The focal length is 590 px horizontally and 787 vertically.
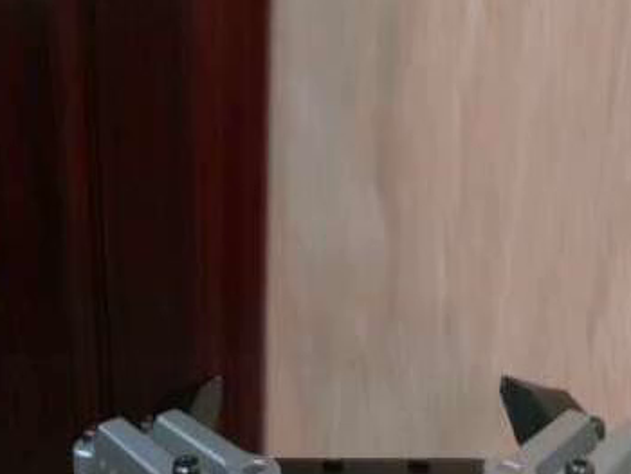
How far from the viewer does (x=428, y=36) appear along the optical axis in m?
0.330

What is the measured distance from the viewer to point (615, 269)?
0.347 metres

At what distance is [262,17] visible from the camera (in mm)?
334

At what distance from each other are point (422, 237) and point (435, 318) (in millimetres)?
41

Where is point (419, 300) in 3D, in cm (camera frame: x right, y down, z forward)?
(6.5, 2.9, 36.7)

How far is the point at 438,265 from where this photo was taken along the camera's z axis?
0.360m

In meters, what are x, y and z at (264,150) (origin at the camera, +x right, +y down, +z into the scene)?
(-0.031, -0.039, 0.352)

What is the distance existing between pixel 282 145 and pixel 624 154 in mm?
200

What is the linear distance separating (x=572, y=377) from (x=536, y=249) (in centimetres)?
6.9

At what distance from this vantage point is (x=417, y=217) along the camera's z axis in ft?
1.163

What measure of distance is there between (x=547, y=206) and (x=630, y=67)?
0.074 m

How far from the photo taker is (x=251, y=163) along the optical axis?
13.89 inches

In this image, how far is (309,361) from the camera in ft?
1.254

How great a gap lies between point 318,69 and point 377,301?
0.375 feet

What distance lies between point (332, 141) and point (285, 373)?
11.9 cm

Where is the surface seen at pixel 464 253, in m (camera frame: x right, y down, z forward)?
(0.091, 0.007, 0.356)

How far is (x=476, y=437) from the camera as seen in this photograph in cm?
38.6

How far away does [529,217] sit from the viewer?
13.66 inches
